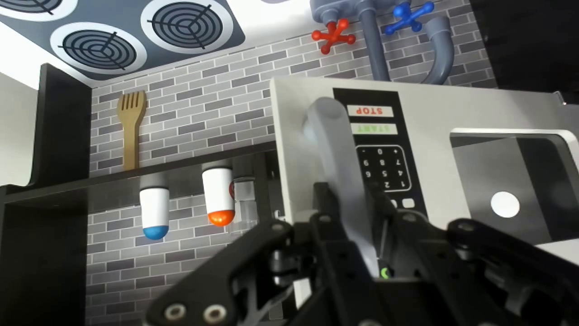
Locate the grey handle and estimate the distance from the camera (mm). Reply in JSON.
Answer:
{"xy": [333, 135], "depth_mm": 157}

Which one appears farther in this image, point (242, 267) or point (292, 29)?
point (292, 29)

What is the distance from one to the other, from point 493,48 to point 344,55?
181 millimetres

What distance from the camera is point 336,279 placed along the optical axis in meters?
0.087

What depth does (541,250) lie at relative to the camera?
0.108 m

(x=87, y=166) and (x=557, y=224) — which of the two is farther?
(x=87, y=166)

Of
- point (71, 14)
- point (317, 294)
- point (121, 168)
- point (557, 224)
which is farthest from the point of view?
point (121, 168)

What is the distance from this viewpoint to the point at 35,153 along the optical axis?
433 millimetres

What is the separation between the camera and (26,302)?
39.4 centimetres

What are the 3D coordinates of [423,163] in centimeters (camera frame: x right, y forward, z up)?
(8.0, 19.9, 0.0)

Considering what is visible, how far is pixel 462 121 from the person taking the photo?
0.226 meters

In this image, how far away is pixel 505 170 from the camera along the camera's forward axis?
1.219 ft

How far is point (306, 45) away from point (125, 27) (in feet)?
0.787

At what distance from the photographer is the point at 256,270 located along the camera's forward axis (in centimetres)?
10.3

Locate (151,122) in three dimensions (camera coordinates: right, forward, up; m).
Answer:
(-0.209, 0.505, 0.064)

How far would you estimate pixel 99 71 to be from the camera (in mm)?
499

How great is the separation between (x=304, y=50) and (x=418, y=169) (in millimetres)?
334

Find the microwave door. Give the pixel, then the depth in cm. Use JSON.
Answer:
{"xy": [434, 112], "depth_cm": 21.8}

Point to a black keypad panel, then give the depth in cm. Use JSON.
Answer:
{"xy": [384, 163], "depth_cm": 18.9}

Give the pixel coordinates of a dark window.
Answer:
[520,177]

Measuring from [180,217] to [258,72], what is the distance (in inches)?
9.34
